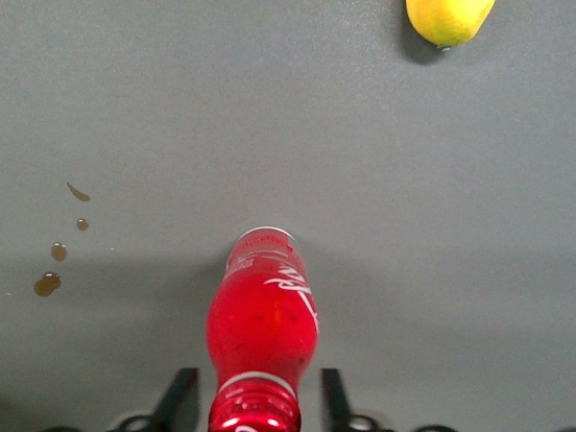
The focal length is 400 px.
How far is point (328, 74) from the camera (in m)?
0.258
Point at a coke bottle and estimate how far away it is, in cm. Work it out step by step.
Position in the image: (261, 318)
Opposite edges: (211, 358), (310, 358)
Apparent span = 310 - 211 = 99 px
Actual span: about 3.9 cm
Distance from the camera = focal length * actual span / apparent span = 400 * 3.9 / 99 = 15.8 cm
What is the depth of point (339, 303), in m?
0.297
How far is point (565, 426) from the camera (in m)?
0.330
